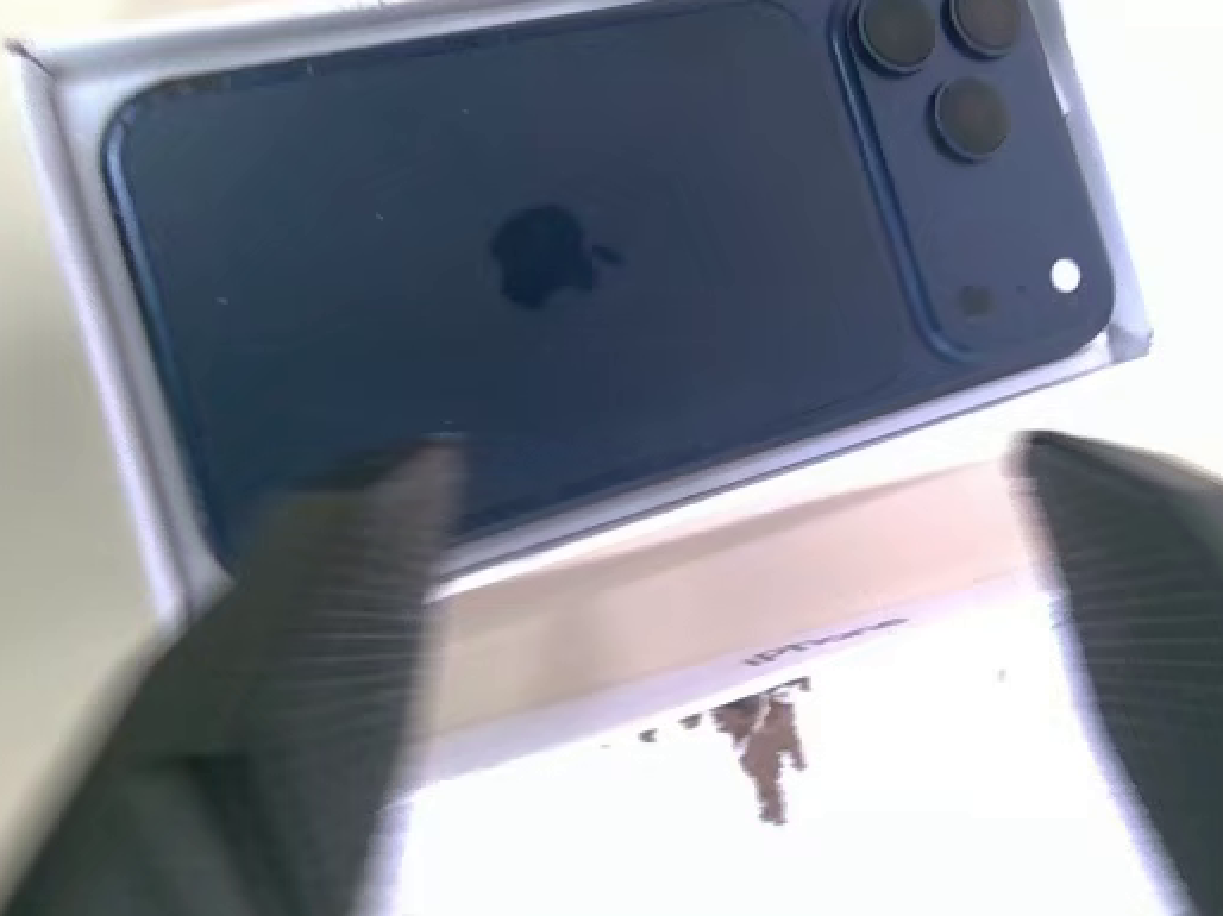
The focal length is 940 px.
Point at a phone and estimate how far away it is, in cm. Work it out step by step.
Pixel: (553, 255)
Endpoints: (151, 337), (1080, 182)
Size in pixels = √((1080 − 151)² + (337 − 182)²) = 942 px
True size ≈ 16.4 cm
Depth = focal length × true size / size in pixels = 940 × 16.4 / 942 = 16.4 cm
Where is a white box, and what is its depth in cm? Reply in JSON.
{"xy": [86, 234], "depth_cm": 13.6}
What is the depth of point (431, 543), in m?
0.092
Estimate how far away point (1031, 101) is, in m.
0.179
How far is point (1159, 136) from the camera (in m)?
0.213
